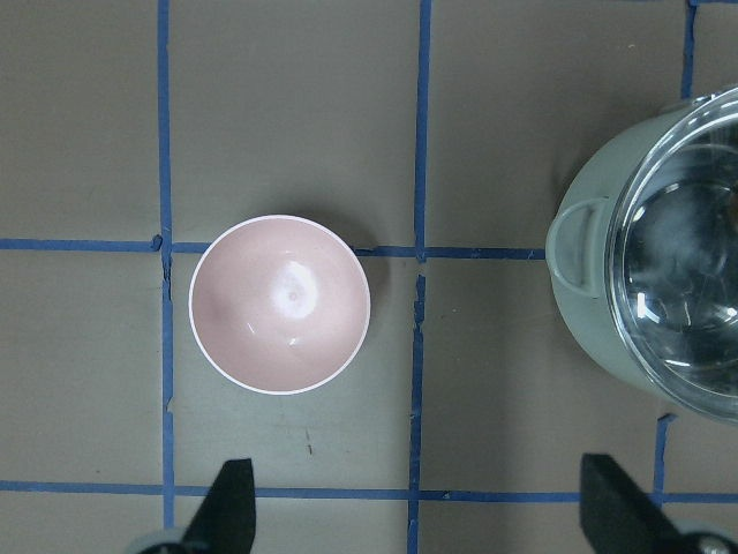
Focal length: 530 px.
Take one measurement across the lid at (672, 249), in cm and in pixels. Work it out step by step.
Real size ~ 18.7 cm
Opposite edges: (672, 128), (672, 395)
Size in the image = 395 - 128 = 267 px
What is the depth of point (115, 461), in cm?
51.8
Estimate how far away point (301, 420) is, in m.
0.514
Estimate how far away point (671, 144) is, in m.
0.366
